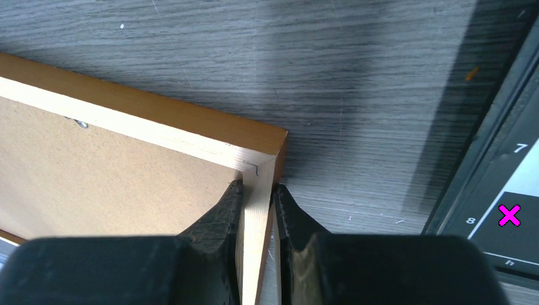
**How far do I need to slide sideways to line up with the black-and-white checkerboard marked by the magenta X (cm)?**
Estimate: 9.1 centimetres to the right.

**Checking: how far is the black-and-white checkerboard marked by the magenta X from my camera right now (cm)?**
9.9 centimetres.

